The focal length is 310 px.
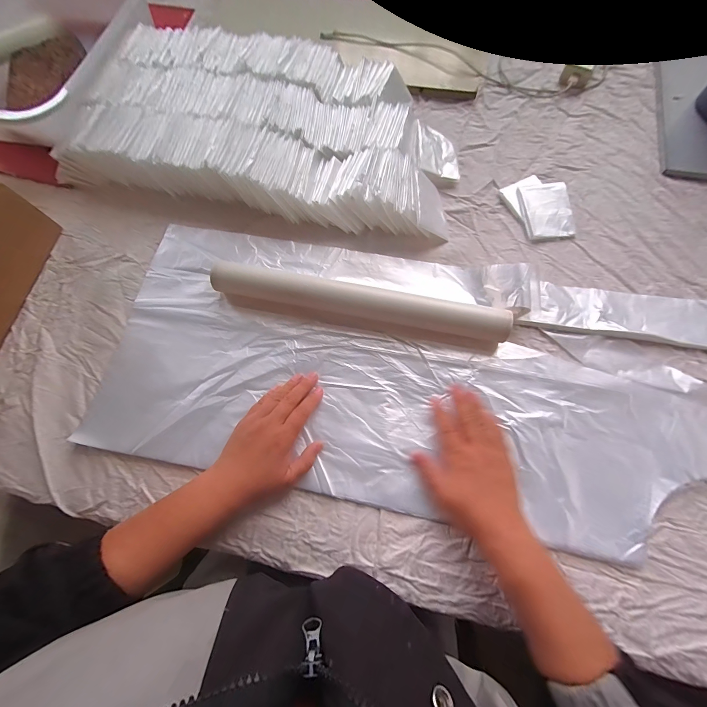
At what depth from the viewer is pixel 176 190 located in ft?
1.53

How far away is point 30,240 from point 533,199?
2.241 feet

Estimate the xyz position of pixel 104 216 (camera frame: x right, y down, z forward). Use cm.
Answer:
(-37.8, -20.9, 47.8)

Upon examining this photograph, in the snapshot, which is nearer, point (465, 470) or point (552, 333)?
point (465, 470)

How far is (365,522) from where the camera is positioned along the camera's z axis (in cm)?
33.4

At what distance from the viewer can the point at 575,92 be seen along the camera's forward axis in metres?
0.52

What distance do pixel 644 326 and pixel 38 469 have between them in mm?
737

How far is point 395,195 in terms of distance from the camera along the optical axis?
0.40 metres

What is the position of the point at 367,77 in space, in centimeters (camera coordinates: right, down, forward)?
(2.1, -41.5, 47.3)

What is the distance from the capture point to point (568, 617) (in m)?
0.25

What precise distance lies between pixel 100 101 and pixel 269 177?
28.1 cm

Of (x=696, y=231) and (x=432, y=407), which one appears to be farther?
(x=696, y=231)

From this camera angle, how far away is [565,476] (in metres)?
0.34

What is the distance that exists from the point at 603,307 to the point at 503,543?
31.2 centimetres

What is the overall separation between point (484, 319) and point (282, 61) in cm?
47.9

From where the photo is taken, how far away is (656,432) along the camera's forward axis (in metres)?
0.34

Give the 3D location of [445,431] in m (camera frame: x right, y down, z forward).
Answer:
(0.102, 0.086, 0.346)

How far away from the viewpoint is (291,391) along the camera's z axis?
1.182 feet

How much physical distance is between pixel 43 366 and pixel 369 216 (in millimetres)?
457

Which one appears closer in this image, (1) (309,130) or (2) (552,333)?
(2) (552,333)

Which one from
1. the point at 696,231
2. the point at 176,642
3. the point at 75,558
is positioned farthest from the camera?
the point at 696,231

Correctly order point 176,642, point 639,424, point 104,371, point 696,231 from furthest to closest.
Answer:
point 696,231, point 104,371, point 639,424, point 176,642

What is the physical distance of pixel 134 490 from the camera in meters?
0.35
